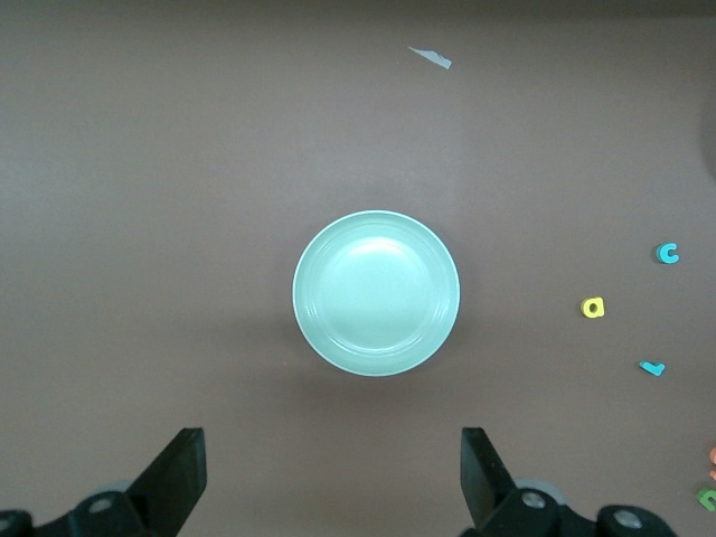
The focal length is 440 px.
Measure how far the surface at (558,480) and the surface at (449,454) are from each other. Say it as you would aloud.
fifteen centimetres
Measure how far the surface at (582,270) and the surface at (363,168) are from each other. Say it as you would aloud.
thirty centimetres
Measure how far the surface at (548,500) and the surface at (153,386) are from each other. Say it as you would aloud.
fifty-five centimetres
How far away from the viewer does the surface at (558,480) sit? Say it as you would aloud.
fifty-five centimetres
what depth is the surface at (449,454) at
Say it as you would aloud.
fifty-five centimetres
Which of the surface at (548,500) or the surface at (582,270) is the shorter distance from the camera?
the surface at (548,500)
